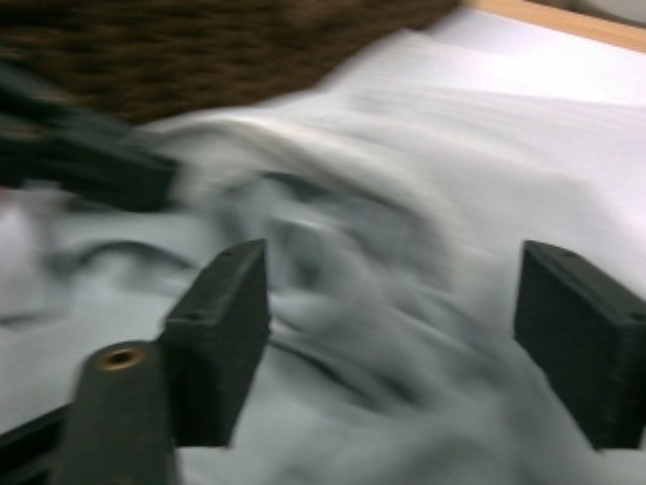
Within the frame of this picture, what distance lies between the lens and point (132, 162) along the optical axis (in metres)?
0.145

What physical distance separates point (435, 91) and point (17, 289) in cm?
27.9

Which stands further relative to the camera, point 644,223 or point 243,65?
point 243,65

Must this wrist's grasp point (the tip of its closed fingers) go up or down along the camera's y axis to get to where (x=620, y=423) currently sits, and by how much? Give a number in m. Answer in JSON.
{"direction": "down", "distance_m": 0.023}

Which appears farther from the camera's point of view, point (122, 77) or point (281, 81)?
point (281, 81)

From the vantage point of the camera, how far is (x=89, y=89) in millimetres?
213

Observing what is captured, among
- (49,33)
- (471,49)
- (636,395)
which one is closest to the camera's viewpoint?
(636,395)

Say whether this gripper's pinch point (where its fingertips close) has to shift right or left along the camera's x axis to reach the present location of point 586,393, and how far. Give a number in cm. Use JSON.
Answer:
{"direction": "right", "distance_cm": 2.9}

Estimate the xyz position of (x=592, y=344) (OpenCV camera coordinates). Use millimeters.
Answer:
(47, 18, 72)

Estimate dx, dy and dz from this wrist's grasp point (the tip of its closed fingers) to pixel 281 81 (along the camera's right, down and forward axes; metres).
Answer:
(-0.044, -0.113, 0.182)

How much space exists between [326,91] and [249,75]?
2.67 inches

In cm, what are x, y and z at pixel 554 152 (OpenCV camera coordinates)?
(14.5, -5.6, 26.4)

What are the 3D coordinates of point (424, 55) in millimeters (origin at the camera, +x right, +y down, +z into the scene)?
(83, -151, 349)

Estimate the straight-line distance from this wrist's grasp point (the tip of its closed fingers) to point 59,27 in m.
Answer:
0.179

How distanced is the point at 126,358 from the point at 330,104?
0.883ft

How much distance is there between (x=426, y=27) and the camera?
0.375 meters

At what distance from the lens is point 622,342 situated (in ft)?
0.218

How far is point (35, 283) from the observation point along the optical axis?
21.8 cm

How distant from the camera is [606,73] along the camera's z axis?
1.044ft

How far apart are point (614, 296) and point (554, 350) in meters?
0.016

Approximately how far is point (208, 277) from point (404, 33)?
339 mm

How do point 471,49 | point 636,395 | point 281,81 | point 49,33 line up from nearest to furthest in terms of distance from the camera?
point 636,395, point 49,33, point 281,81, point 471,49

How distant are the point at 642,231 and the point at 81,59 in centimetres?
28.7

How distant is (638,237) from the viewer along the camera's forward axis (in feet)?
0.708

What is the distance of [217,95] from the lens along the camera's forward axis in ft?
0.866

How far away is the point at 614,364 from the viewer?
6.8cm

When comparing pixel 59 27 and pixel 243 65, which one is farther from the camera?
pixel 243 65
